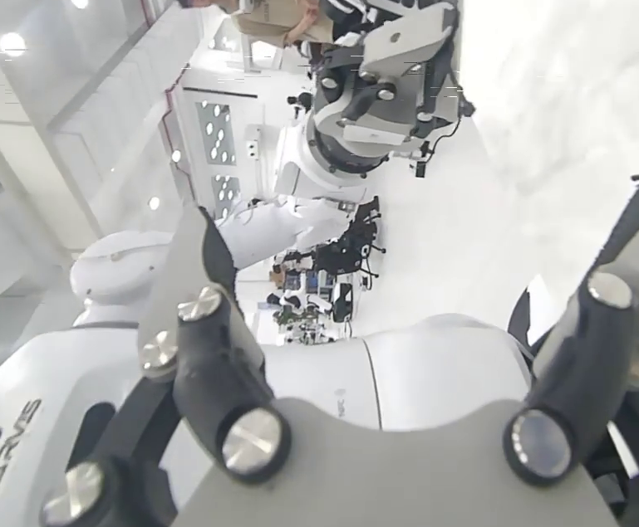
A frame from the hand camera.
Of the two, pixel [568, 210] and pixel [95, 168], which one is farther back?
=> Pixel [95, 168].
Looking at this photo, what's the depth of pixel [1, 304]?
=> Around 4.79 m.
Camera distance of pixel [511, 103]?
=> Around 0.31 m.
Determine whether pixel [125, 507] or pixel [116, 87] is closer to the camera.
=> Pixel [125, 507].
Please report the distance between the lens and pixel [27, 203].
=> Around 4.47 m.
